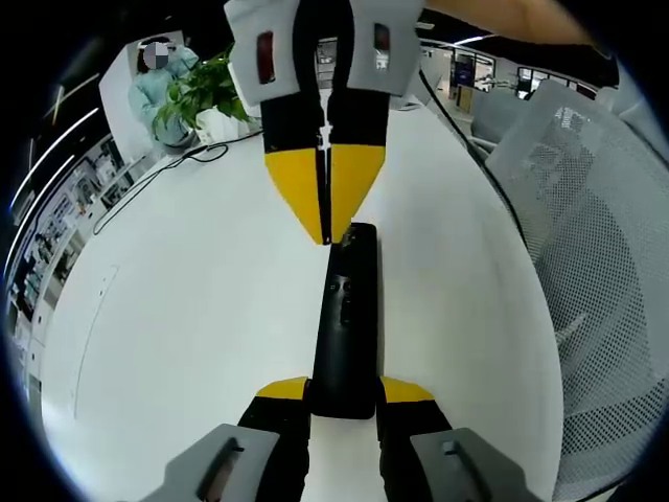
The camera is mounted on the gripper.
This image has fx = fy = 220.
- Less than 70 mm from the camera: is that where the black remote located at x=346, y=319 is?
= No
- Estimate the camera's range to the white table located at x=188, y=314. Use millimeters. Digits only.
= 166
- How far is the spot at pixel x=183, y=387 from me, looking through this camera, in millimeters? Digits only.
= 124
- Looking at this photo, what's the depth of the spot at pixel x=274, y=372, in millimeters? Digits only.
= 135
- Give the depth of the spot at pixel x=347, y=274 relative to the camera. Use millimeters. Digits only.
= 161
